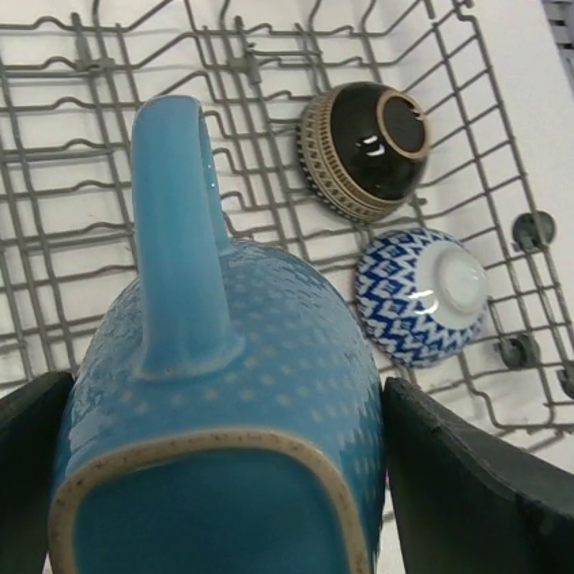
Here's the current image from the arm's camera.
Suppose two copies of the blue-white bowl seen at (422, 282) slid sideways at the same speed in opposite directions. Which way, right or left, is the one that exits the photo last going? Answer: left
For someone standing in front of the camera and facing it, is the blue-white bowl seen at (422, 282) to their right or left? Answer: left
